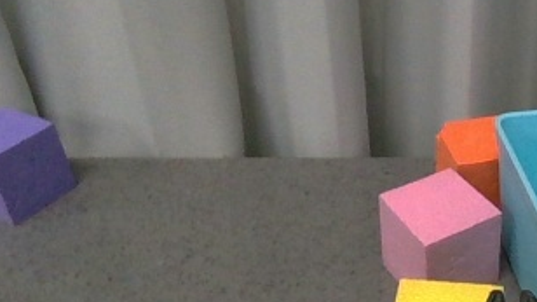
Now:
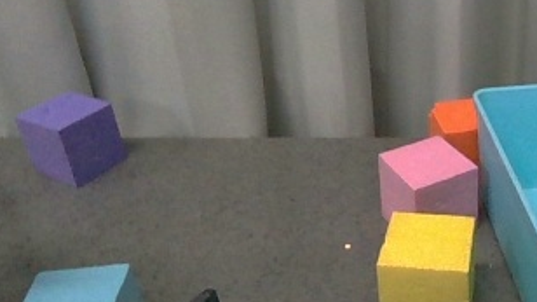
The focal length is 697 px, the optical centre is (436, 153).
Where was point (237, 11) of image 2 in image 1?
[206, 11]
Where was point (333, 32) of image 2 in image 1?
[321, 37]
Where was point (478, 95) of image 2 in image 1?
[500, 120]
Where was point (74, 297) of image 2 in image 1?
out of view
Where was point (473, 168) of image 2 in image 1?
[495, 213]
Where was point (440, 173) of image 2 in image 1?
[456, 223]
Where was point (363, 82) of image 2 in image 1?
[356, 94]
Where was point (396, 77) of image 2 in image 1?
[395, 86]
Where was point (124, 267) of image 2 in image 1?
out of view
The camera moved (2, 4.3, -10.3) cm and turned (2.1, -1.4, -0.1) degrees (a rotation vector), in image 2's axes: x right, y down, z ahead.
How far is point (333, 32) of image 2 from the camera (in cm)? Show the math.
Match in image 1: (321, 37)
Lens distortion: small
Corrected for the turn = (321, 37) rotated by (-2.1, 1.4, 0.1) degrees = (339, 63)
Disparity in y = 63 - 32 = 31 px
Pixels from centre = 63 - 153 = -90 px
Depth = (focal length * move down - pixels from centre * move ahead) / disparity = (697 * 4.3 - (-90) * (-10.3)) / 31 = (2997.1 - 927) / 31 = 2070.1 / 31 = 66.8 cm
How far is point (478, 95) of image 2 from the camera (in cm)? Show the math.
Match in image 1: (500, 120)
Lens distortion: small
Corrected for the turn = (500, 120) rotated by (-2.1, 1.4, 0.1) degrees = (517, 146)
Disparity in y = 146 - 95 = 51 px
Pixels from centre = 146 - 153 = -7 px
Depth = (focal length * move down - pixels from centre * move ahead) / disparity = (697 * 4.3 - (-7) * (-10.3)) / 51 = (2997.1 - 72.1) / 51 = 2925 / 51 = 57.4 cm
